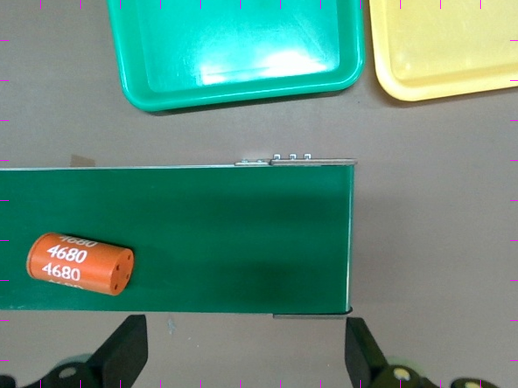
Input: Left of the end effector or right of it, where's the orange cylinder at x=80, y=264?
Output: left
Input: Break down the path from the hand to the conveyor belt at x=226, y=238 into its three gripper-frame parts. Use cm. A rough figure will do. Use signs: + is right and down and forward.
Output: [-3, -1, 17]
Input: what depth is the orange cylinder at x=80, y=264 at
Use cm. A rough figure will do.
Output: 31
